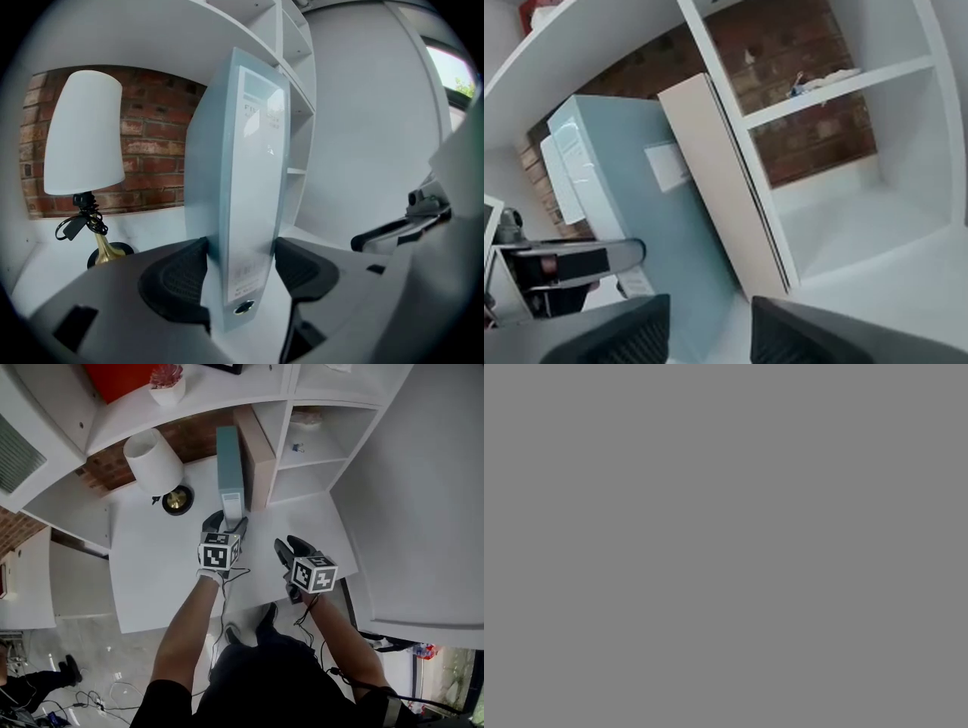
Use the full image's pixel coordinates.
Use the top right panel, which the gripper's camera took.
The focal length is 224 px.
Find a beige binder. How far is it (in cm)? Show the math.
Pixel: (714, 180)
Opposite edges: (702, 200), (752, 180)
Apparent span = √((752 - 702)² + (200 - 180)²) = 54 px
True span ≈ 6.4 cm
Depth = focal length · true span / apparent span = 224 · 6.4 / 54 = 26.5 cm
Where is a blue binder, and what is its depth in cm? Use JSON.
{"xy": [642, 197], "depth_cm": 22.7}
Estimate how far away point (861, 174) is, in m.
0.455
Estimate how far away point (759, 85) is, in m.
0.507
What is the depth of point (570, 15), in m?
0.249
